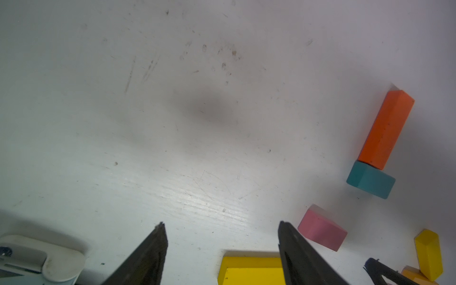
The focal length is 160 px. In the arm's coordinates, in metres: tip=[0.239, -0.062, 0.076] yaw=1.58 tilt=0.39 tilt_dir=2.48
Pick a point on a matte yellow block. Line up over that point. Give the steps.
Matte yellow block: at (241, 270)
Spot straight below the gripper: (209, 182)
Gap right in the picture ≈ 0.031 m
Gap up in the picture ≈ -0.092 m
Picture right, in the arm's axes = (cos(yaw), sin(yaw)) = (cos(1.58), sin(1.58)) = (-0.009, 1.000)
Picture up, in the arm's axes = (-sin(yaw), cos(yaw)) = (-1.000, -0.009)
Move = gap right · picture right + gap up · picture up = 0.031 · (-0.009, 1.000) + (-0.092) · (-1.000, -0.009) = (0.092, 0.032) m
Target = tip + move = (0.239, -0.062) + (0.092, 0.032) = (0.331, -0.030) m
Distance to move = √(0.092² + 0.032²) = 0.097 m
Lined up before moving (within 0.02 m)? 0.097 ≥ 0.02, so no
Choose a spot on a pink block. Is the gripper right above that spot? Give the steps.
Pink block: at (317, 228)
Spot straight below the gripper: (209, 182)
Gap right in the picture ≈ 0.126 m
Gap up in the picture ≈ -0.063 m
Picture right, in the arm's axes = (cos(yaw), sin(yaw)) = (cos(1.58), sin(1.58)) = (-0.009, 1.000)
Picture up, in the arm's axes = (-sin(yaw), cos(yaw)) = (-1.000, -0.009)
Move = gap right · picture right + gap up · picture up = 0.126 · (-0.009, 1.000) + (-0.063) · (-1.000, -0.009) = (0.062, 0.127) m
Target = tip + move = (0.239, -0.062) + (0.062, 0.127) = (0.301, 0.065) m
Distance to move = √(0.062² + 0.127²) = 0.141 m
Lined up (within 0.02 m)? 0.141 ≥ 0.02, so no
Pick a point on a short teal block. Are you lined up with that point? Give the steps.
Short teal block: at (368, 178)
Spot straight below the gripper: (209, 182)
Gap right in the picture ≈ 0.193 m
Gap up in the picture ≈ -0.011 m (measured parallel to the ground, though from here the point appears above the landing spot)
Picture right, in the arm's axes = (cos(yaw), sin(yaw)) = (cos(1.58), sin(1.58)) = (-0.009, 1.000)
Picture up, in the arm's axes = (-sin(yaw), cos(yaw)) = (-1.000, -0.009)
Move = gap right · picture right + gap up · picture up = 0.193 · (-0.009, 1.000) + (-0.011) · (-1.000, -0.009) = (0.009, 0.193) m
Target = tip + move = (0.239, -0.062) + (0.009, 0.193) = (0.248, 0.131) m
Distance to move = √(0.009² + 0.193²) = 0.193 m
Lined up (within 0.02 m)? 0.193 ≥ 0.02, so no
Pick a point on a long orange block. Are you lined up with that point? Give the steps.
Long orange block: at (398, 103)
Spot straight below the gripper: (209, 182)
Gap right in the picture ≈ 0.223 m
Gap up in the picture ≈ 0.074 m
Picture right, in the arm's axes = (cos(yaw), sin(yaw)) = (cos(1.58), sin(1.58)) = (-0.009, 1.000)
Picture up, in the arm's axes = (-sin(yaw), cos(yaw)) = (-1.000, -0.009)
Move = gap right · picture right + gap up · picture up = 0.223 · (-0.009, 1.000) + 0.074 · (-1.000, -0.009) = (-0.076, 0.222) m
Target = tip + move = (0.239, -0.062) + (-0.076, 0.222) = (0.163, 0.160) m
Distance to move = √((-0.076)² + 0.222²) = 0.235 m
Lined up (within 0.02 m)? 0.235 ≥ 0.02, so no
